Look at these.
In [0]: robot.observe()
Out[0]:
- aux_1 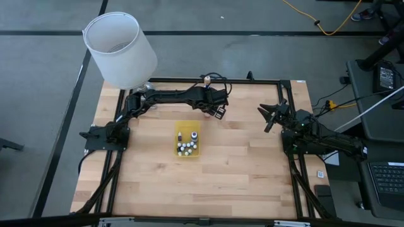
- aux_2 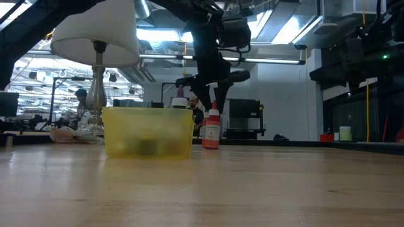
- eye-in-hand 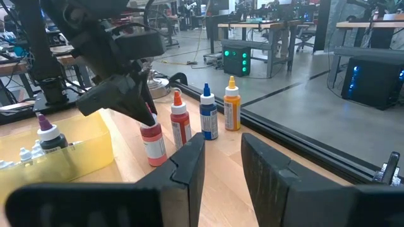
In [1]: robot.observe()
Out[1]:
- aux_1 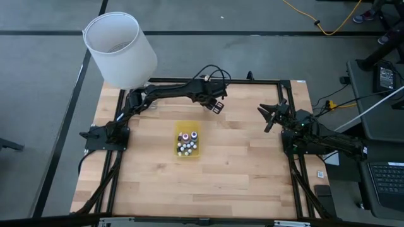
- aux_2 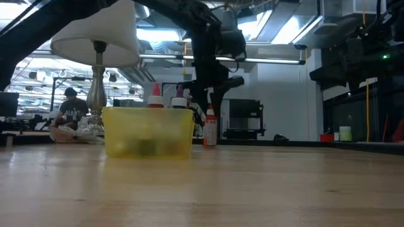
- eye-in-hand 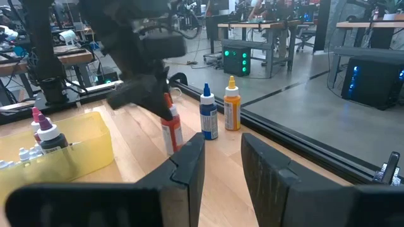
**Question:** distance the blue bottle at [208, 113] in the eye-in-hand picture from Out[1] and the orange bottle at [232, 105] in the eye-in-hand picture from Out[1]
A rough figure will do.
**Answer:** Roughly 6 cm

